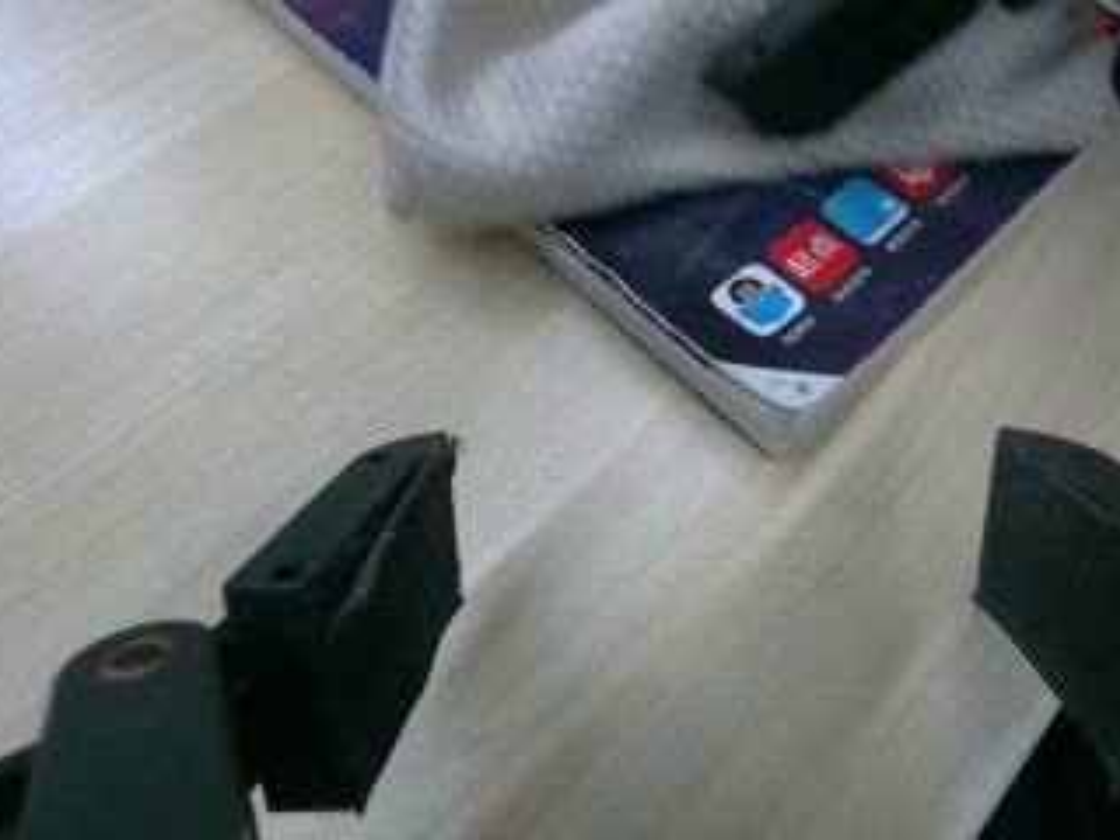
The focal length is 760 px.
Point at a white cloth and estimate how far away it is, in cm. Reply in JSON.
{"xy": [554, 117], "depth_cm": 12.4}
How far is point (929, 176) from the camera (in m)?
0.138
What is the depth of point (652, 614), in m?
0.115
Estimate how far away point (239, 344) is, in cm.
13.4
